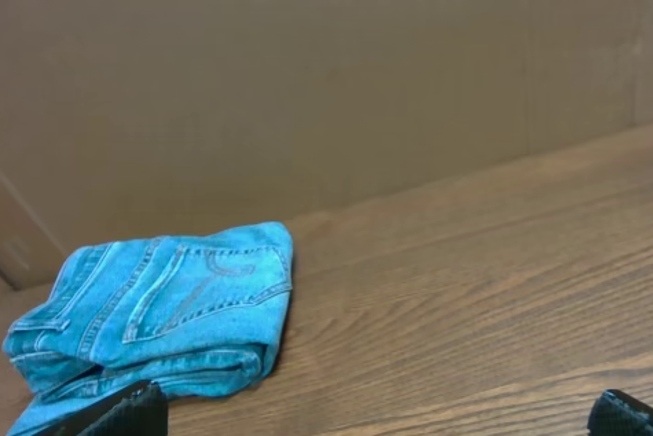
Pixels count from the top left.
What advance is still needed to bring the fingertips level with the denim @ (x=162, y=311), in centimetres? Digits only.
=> 26.2
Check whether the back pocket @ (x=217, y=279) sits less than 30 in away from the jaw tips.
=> Yep.
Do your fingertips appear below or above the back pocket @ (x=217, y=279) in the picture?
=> Below.
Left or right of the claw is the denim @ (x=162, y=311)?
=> left
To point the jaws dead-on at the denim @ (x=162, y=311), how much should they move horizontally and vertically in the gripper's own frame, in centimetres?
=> left: 19.6; down: 15.3
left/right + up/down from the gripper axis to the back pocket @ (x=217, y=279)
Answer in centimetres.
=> left: 15.5; down: 13.9
